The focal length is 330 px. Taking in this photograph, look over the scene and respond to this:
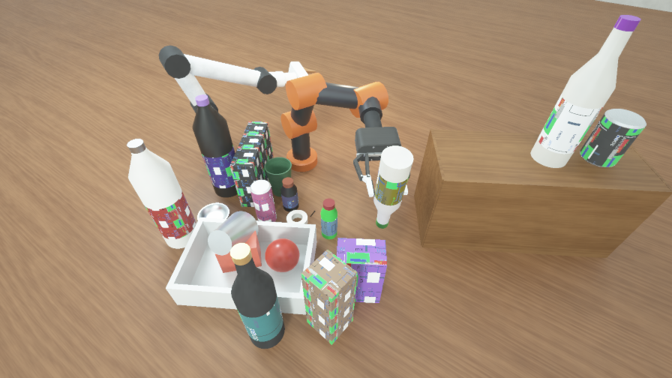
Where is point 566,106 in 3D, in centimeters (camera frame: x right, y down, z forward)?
(45.8, -16.3, 65.9)

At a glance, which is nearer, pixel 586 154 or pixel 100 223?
pixel 586 154

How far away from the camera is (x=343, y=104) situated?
2.909 ft

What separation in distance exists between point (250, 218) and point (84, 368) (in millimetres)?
438

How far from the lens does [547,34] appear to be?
1966 millimetres

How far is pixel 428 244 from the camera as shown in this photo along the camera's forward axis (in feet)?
2.863

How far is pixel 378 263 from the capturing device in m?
0.660

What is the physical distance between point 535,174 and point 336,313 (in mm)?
522

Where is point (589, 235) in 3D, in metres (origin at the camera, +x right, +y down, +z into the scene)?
(0.613, 0.114, 0.805)

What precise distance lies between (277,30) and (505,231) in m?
1.759

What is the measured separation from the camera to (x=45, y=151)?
1159 millimetres

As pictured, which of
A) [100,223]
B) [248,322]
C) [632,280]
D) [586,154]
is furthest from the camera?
[100,223]

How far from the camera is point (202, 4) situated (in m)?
2.341

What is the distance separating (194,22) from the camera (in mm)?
2083

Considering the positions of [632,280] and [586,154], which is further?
[632,280]

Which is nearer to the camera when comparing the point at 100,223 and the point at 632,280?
the point at 632,280

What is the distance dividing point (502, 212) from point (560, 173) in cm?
14.6

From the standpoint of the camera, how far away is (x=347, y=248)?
685mm

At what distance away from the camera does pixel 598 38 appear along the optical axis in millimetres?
1929

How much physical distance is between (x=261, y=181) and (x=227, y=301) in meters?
0.302

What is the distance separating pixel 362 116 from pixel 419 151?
0.382 meters

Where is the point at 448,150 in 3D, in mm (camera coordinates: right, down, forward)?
(267, -91, 785)

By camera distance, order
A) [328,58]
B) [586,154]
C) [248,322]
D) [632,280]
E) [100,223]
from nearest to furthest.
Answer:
[248,322] → [586,154] → [632,280] → [100,223] → [328,58]
